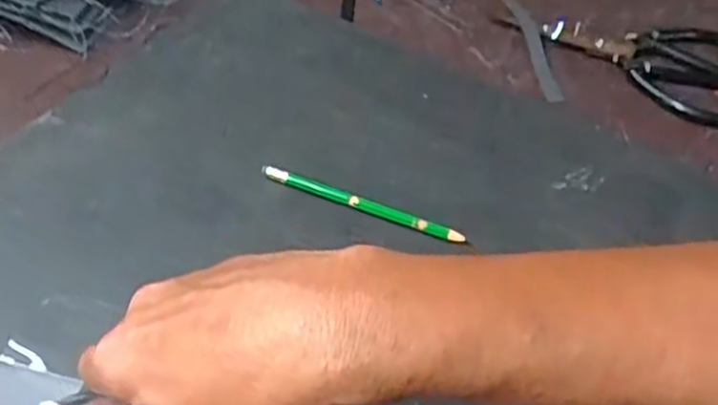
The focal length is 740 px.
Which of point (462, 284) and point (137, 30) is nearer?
point (462, 284)

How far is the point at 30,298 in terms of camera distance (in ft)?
1.39

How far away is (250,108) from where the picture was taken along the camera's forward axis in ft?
1.75

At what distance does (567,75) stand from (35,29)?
1.362ft

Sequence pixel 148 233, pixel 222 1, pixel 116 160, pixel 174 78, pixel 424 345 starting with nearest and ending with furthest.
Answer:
pixel 424 345 < pixel 148 233 < pixel 116 160 < pixel 174 78 < pixel 222 1

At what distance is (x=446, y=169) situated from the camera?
1.645ft

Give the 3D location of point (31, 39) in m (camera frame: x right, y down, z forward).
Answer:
(-0.255, -0.127, 0.575)

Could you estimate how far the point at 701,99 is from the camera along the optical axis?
556mm

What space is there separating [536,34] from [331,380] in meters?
0.43

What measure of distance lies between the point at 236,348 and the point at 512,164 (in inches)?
11.79

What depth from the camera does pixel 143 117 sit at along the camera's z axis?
54.1 centimetres

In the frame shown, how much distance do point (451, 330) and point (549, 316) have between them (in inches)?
1.40

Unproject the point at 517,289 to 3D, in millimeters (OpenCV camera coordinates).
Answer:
(55, 30, 256)

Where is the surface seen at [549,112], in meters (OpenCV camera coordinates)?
(0.140, -0.066, 0.542)

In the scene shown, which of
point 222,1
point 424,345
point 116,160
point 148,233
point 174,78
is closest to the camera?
point 424,345

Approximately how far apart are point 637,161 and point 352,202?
7.87 inches

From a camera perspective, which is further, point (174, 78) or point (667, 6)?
point (667, 6)

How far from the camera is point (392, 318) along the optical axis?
244 mm

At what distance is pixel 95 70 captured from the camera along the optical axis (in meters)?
0.57

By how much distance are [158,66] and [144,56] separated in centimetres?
1.9

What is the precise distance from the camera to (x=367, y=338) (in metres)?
0.24

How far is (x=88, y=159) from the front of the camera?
0.51 meters

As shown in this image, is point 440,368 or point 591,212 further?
point 591,212
